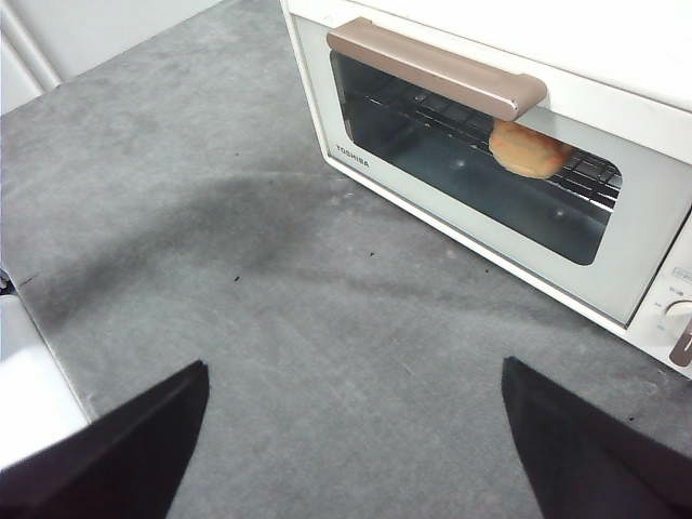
Prompt: Pushing the handle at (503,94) from its right side in the image, would it travel toward the edge or the middle of the photo?
[1] the middle [2] the edge
Response: 1

Prompt: From the camera's view, to which side is the handle displaced from the gripper, right or left?
[1] right [2] left
Response: 1

